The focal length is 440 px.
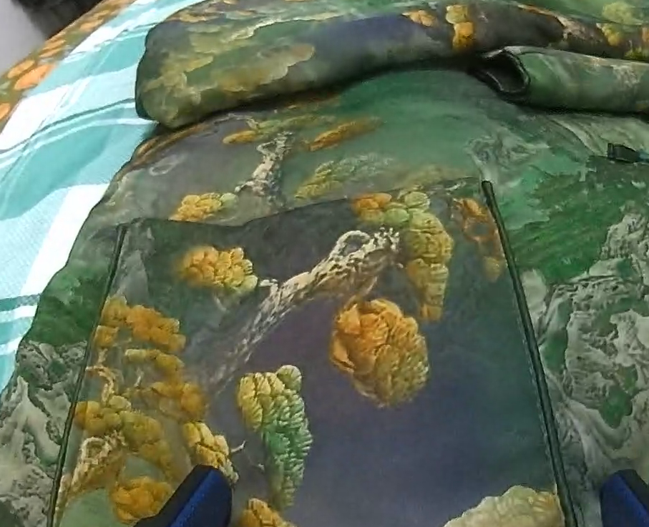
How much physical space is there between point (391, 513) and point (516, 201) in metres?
0.106

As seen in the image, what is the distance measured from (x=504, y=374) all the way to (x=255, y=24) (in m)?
0.240

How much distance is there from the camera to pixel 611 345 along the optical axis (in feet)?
0.311

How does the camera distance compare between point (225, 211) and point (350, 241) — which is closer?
point (350, 241)

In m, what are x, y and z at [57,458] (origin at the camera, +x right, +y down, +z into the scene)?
(-0.076, 0.047, 0.097)

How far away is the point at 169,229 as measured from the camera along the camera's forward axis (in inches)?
6.14

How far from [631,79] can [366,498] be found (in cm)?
21.6

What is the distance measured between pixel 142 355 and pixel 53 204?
0.169m

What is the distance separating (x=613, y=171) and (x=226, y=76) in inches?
7.38

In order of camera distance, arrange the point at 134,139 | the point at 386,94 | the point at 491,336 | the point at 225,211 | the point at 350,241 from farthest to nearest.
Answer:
1. the point at 134,139
2. the point at 386,94
3. the point at 225,211
4. the point at 350,241
5. the point at 491,336

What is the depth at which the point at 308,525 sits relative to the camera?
0.080 metres

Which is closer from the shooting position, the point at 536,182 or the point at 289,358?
the point at 289,358

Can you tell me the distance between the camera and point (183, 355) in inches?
4.63

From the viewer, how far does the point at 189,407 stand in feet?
0.352

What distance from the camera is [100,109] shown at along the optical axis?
29.8cm

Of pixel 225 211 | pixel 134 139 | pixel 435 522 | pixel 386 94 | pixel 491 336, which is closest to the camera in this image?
pixel 435 522

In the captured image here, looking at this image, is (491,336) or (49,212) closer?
(491,336)

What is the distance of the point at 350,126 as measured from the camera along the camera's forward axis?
0.185 metres

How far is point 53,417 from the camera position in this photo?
106 millimetres

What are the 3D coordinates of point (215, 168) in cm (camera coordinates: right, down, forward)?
(-4.6, -4.0, 17.9)

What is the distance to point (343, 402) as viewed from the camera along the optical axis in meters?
0.099

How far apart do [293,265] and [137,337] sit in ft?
0.171

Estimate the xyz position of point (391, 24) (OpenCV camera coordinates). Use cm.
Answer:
(2.9, -13.0, 21.2)
